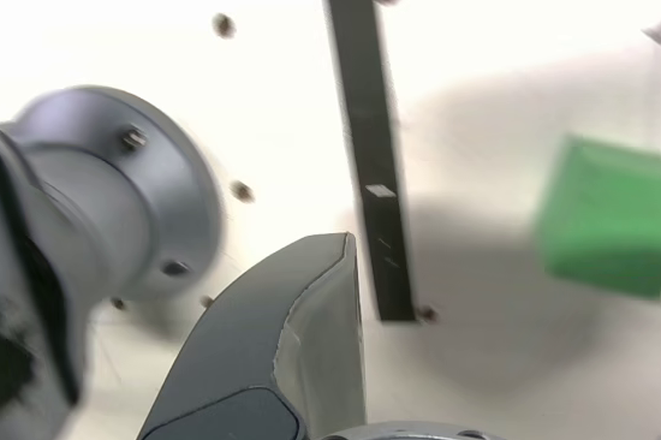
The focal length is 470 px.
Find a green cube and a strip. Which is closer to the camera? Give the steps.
Green cube: at (621, 216), depth ~ 14.5 cm
Strip: at (370, 149), depth ~ 19.1 cm
Compare the depths: 14.5 < 19.1
Closer: green cube
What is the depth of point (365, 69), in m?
0.175
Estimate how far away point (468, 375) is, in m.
0.240
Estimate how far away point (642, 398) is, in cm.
22.5
